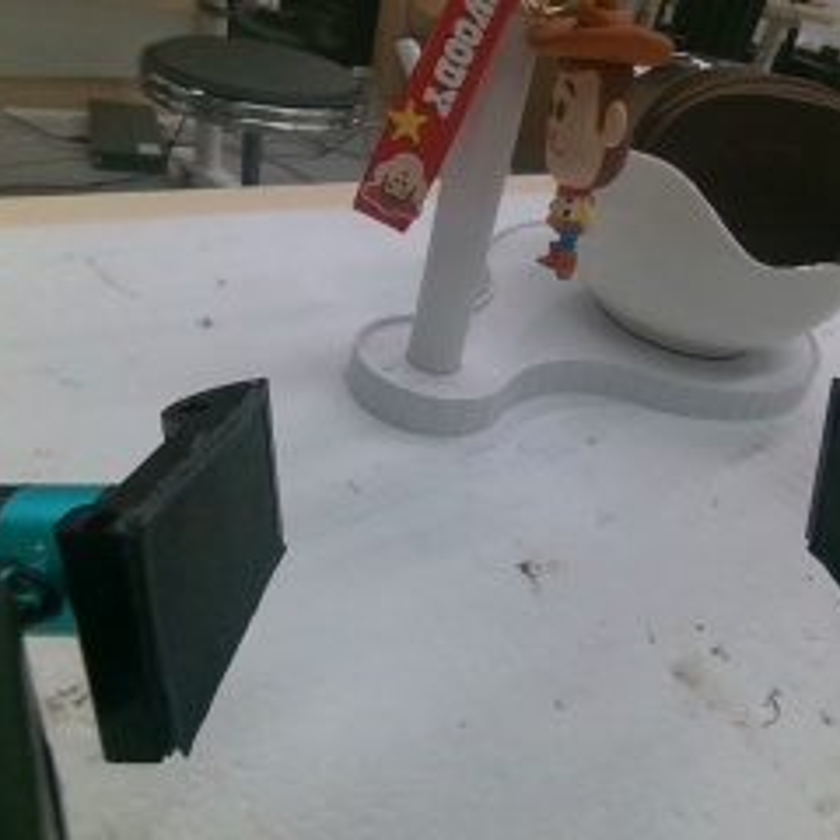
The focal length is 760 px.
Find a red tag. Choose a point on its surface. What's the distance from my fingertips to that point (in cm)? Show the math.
Where the fingertips would meet: at (549, 462), depth ≈ 11.2 cm
Red tag: at (425, 117), depth ≈ 19.3 cm
Ahead = object depth - fingertip depth = 19.3 - 11.2 = 8.1 cm
Right of the fingertips ≈ -2.4 cm
Down from the fingertips ≈ -8.3 cm
Distance = √(ahead² + right² + down²) = √(8.1² + (-2.4)² + (-8.3)²) = 11.8 cm
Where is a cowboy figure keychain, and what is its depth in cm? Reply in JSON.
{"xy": [596, 43], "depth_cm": 18.9}
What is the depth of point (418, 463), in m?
0.24
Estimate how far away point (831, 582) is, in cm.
24.3
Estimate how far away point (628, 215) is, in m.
0.28
